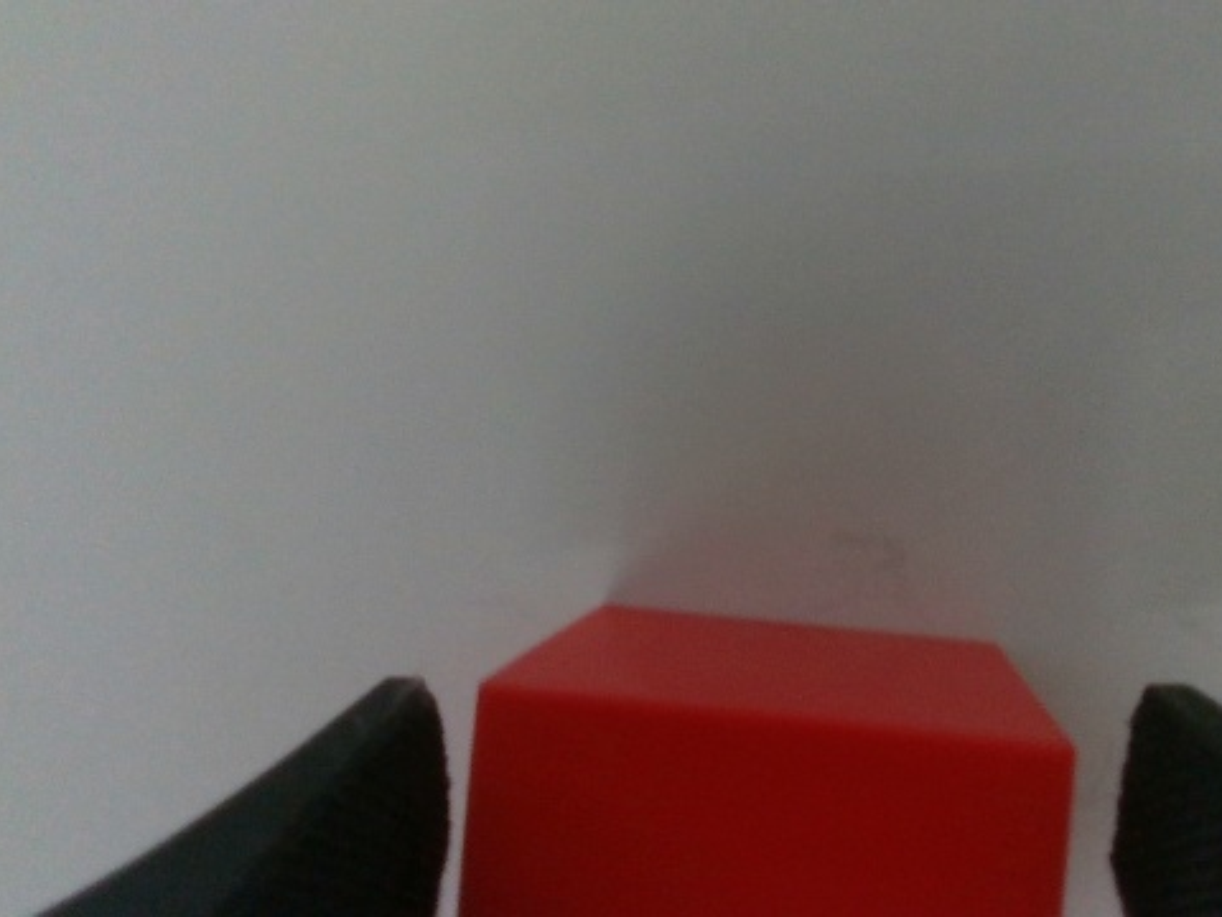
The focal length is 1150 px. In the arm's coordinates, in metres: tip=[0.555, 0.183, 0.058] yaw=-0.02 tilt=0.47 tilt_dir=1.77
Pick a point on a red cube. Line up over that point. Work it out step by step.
Red cube: at (734, 765)
Where the gripper would land: (774, 774)
Error right in the image ≈ -0.002 m
Error up in the image ≈ 0.004 m
Image right, in the arm's axes = (cos(yaw), sin(yaw)) = (cos(-0.02), sin(-0.02)) = (1.000, -0.020)
Image up, in the arm's axes = (-sin(yaw), cos(yaw)) = (0.020, 1.000)
Move = error right * image right + error up * image up = -0.002 * (1.000, -0.020) + 0.004 * (0.020, 1.000) = (-0.002, 0.004) m
Goal = tip + move = (0.555, 0.183) + (-0.002, 0.004) = (0.553, 0.187) m
Distance to move = sqrt((-0.002)^2 + 0.004^2) = 0.004 m
Lined up already (within 0.02 m)? 0.004 < 0.02, so yes
